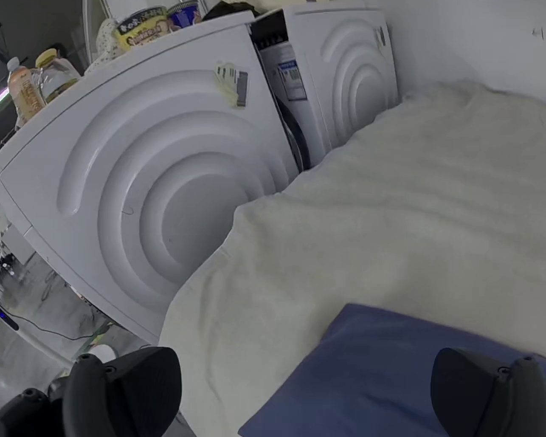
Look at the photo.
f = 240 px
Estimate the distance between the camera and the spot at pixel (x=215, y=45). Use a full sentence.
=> Looking through the camera, the spot at pixel (x=215, y=45) is about 14.8 inches away.
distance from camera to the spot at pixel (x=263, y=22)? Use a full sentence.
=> The z-distance from the camera to the spot at pixel (x=263, y=22) is 18.7 inches.
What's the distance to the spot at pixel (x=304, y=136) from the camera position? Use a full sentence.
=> The camera sees the spot at pixel (x=304, y=136) at a depth of 26.0 inches.
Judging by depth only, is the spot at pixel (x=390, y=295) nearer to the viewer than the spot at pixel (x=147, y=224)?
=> yes
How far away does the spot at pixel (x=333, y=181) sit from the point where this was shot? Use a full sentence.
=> The spot at pixel (x=333, y=181) sits 15.4 inches from the camera.
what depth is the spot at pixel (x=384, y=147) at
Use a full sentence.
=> The scene depth at the spot at pixel (x=384, y=147) is 16.4 inches.
